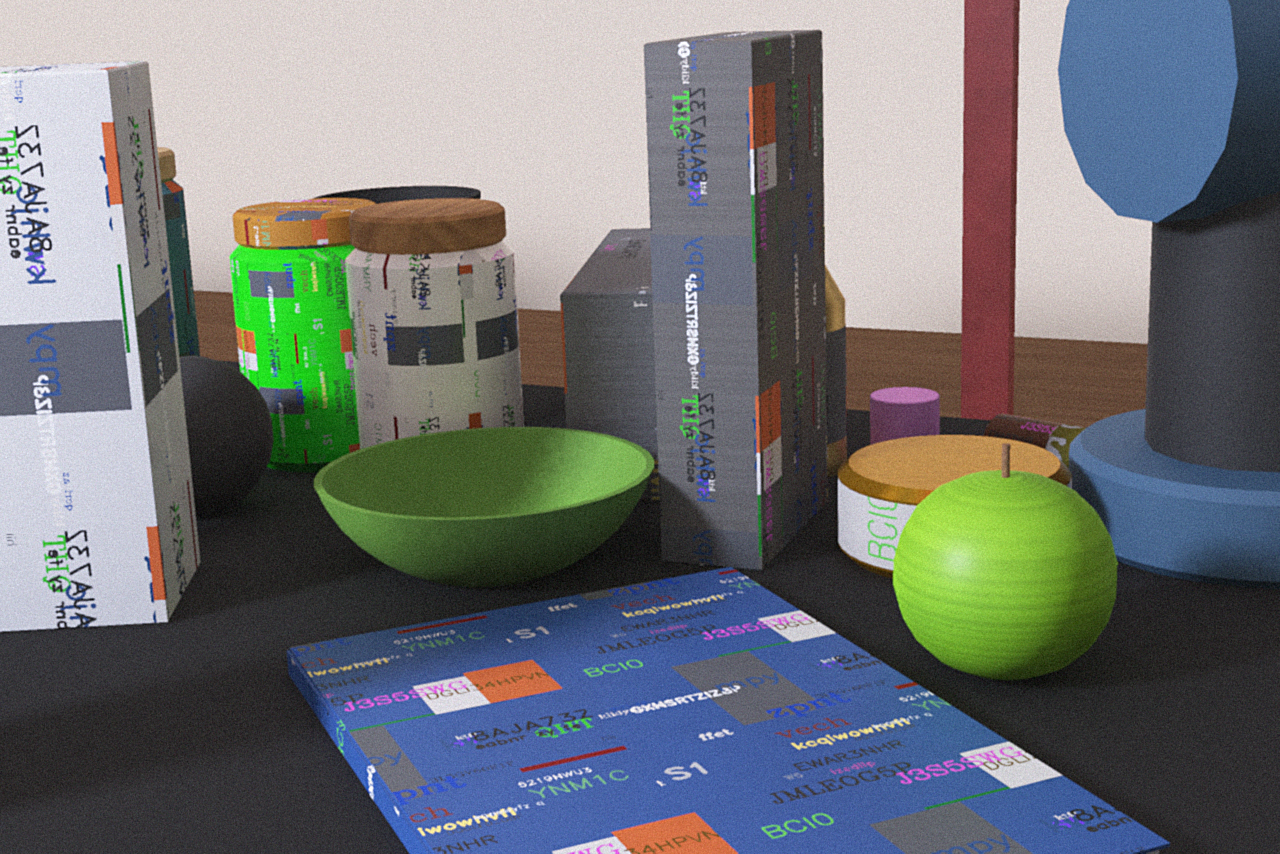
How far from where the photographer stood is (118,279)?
589 mm

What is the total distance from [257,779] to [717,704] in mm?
131

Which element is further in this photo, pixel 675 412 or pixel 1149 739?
pixel 675 412

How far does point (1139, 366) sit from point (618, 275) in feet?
13.900

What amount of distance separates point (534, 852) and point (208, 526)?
1.126 feet

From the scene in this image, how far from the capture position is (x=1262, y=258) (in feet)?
2.000

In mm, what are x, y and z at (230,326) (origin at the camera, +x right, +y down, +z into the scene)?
(-1346, -330, 5829)

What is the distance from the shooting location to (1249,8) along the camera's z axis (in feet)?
1.856

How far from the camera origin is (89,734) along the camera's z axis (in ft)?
1.736

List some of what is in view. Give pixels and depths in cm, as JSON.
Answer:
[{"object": "box", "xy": [737, 291], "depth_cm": 62.6}, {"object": "jar", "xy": [433, 318], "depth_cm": 71.9}]

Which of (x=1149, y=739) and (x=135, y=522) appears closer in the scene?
(x=1149, y=739)

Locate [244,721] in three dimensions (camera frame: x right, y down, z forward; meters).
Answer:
(-0.119, 0.089, 0.534)

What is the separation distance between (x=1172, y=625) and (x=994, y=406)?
195.7cm

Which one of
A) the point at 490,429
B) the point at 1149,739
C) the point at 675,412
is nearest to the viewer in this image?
the point at 1149,739

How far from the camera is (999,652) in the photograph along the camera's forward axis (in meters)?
0.520

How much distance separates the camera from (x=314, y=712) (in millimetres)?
539

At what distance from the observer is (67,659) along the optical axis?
0.590m

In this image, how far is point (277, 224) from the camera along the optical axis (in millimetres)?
775
